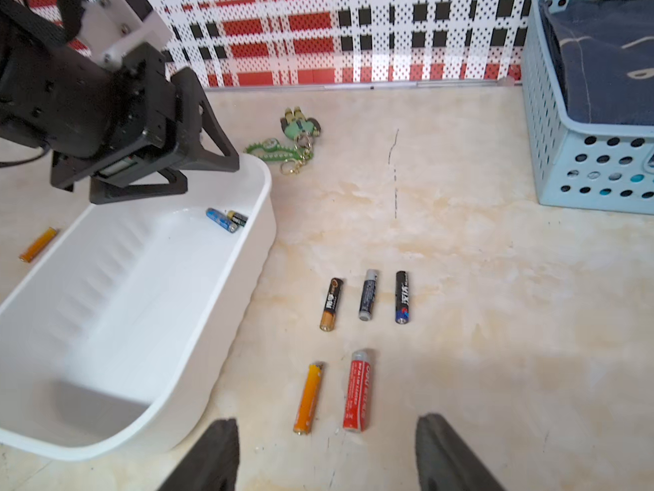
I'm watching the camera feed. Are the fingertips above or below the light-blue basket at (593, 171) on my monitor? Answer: below
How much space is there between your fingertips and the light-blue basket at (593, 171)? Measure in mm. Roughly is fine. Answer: 302
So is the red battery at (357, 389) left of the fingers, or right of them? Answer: right
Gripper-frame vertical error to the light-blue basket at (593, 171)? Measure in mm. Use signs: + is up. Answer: 22
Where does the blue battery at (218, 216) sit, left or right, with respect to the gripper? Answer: left
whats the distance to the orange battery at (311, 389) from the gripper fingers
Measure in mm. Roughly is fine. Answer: 146
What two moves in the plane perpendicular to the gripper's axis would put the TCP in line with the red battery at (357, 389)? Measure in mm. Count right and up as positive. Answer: (22, -91)
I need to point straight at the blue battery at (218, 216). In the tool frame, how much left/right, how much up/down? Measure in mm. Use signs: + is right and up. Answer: (-113, -37)
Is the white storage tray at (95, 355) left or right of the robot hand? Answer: left
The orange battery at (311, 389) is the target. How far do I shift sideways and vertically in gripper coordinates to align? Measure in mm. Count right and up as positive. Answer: (-10, -97)
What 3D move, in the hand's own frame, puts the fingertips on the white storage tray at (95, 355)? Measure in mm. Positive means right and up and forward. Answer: (-194, -111, 152)
